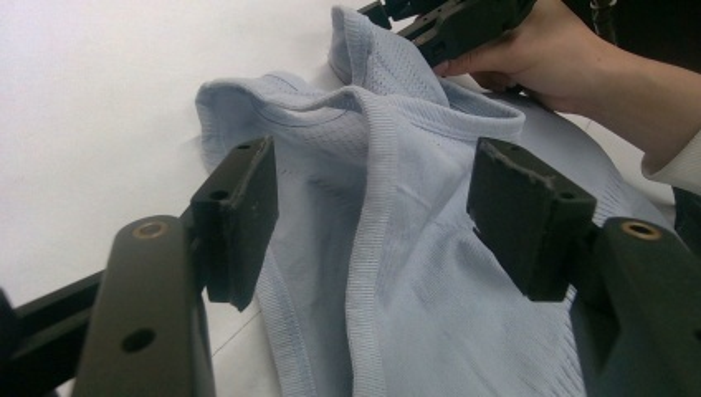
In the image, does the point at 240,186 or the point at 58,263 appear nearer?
the point at 240,186

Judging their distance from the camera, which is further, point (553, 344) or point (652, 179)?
point (652, 179)

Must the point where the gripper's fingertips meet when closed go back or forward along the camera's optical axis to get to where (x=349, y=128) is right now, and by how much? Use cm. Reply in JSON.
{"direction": "forward", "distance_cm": 6.3}

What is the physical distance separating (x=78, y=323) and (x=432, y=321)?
16.2 centimetres

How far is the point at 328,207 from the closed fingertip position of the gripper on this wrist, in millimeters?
87

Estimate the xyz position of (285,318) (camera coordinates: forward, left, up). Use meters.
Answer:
(0.165, 0.030, -0.055)

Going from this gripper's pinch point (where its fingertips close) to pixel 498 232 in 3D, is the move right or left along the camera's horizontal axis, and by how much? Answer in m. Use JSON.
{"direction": "right", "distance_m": 0.032}

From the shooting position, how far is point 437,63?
9.07 inches

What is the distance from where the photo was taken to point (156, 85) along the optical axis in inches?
8.47

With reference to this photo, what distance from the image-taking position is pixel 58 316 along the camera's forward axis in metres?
0.07

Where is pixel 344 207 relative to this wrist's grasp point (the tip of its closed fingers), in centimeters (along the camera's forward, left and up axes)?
(8.7, 1.3, 0.3)

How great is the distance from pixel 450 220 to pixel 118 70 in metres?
0.22

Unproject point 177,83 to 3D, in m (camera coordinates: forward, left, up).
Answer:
(0.222, 0.107, 0.071)

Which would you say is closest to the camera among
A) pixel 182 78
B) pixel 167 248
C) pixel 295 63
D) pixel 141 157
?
pixel 167 248

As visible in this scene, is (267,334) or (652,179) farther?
(652,179)

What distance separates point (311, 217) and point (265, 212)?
3.63 inches

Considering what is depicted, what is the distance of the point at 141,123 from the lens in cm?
19.8

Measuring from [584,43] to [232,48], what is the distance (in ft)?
0.81

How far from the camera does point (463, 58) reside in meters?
0.25

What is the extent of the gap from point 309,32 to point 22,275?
0.812 feet

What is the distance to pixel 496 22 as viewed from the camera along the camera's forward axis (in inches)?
8.61

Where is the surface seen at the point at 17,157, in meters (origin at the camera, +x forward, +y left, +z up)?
(0.166, 0.156, 0.019)

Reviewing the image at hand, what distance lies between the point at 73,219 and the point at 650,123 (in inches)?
14.21

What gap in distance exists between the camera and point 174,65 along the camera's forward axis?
22.8cm

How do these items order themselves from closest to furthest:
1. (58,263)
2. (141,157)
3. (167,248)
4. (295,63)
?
(167,248), (58,263), (141,157), (295,63)

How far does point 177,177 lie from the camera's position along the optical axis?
188mm

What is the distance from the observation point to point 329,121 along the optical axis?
178mm
